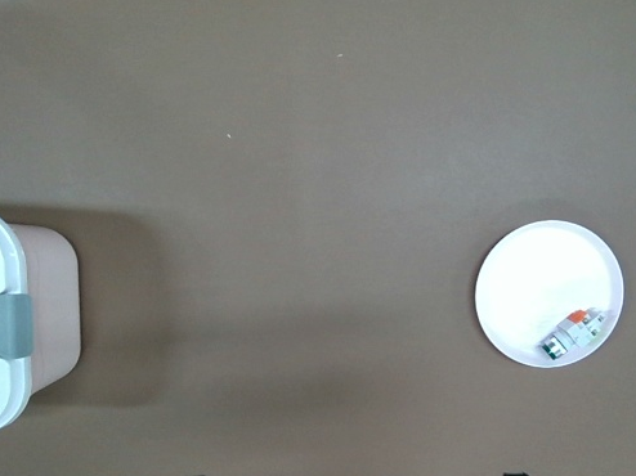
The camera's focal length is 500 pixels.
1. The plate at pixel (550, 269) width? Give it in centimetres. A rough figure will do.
19 centimetres.
